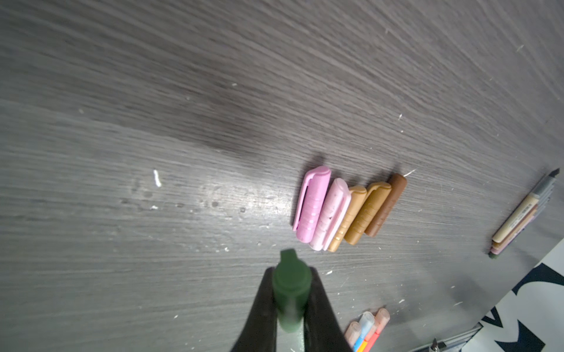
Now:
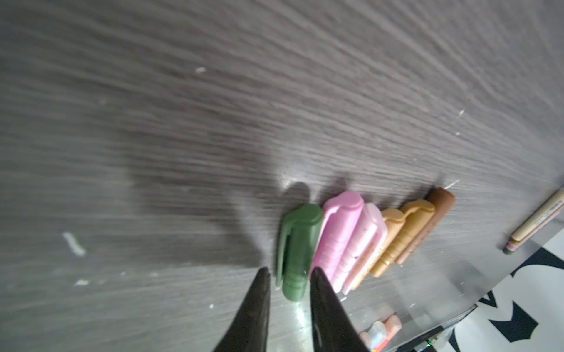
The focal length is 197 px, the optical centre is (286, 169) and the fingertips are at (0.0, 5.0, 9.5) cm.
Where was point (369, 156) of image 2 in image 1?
[335, 142]
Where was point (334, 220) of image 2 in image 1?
[311, 184]
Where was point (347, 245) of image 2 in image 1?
[323, 206]
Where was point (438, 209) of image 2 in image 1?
[394, 188]
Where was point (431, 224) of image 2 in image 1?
[391, 201]
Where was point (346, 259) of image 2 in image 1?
[323, 219]
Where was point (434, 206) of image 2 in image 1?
[391, 185]
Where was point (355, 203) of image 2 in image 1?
[324, 171]
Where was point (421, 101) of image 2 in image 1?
[366, 107]
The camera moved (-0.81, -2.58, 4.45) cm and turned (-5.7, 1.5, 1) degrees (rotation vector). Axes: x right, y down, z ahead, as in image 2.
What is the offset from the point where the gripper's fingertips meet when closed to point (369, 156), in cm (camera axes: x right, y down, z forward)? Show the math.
Match in image 1: (335, 142)
Lens distortion: small
Corrected for the turn = (335, 142) rotated by (5.7, -1.5, -1) degrees = (330, 121)
Parallax in x = 330 − 369 = -39 px
Pixels from centre = 330 − 286 = 44 px
Depth = (focal length × move right − pixels from centre × move ahead) ÷ parallax = (197 × (-0.81) − 44 × 4.45) ÷ (-39) = (-159.57 − 195.8) ÷ (-39) = -355.37 ÷ (-39) = 9.1 cm
Right of the camera = (x − centre x) × depth ÷ focal length = (369 − 286) × 9.1 ÷ 197 = 3.8 cm
Down from the camera = (y − centre y) × depth ÷ focal length = (156 − 169) × 9.1 ÷ 197 = -0.6 cm
Offset = (right, down, depth) − fingertips = (3.8, -0.6, 9.1) − (0.0, 5.0, 9.5) = (3.8, -5.6, -0.4) cm
Between the fingers? no
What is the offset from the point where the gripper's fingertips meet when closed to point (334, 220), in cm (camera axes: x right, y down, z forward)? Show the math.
Match in image 1: (311, 184)
Lens distortion: small
Corrected for the turn = (311, 184) rotated by (5.7, -1.5, -1) degrees = (306, 164)
Parallax in y = 164 − 220 = -56 px
Pixels from centre = 164 − 169 = -5 px
Depth = (focal length × move down − pixels from centre × move ahead) ÷ parallax = (197 × (-2.58) − (-5) × 4.45) ÷ (-56) = (-508.26 − (-22.25)) ÷ (-56) = -486.01 ÷ (-56) = 8.7 cm
Right of the camera = (x − centre x) × depth ÷ focal length = (334 − 286) × 8.7 ÷ 197 = 2.1 cm
Down from the camera = (y − centre y) × depth ÷ focal length = (220 − 169) × 8.7 ÷ 197 = 2.3 cm
Offset = (right, down, depth) − fingertips = (2.1, 2.3, 8.7) − (0.0, 5.0, 9.5) = (2.1, -2.7, -0.8) cm
Between the fingers? no
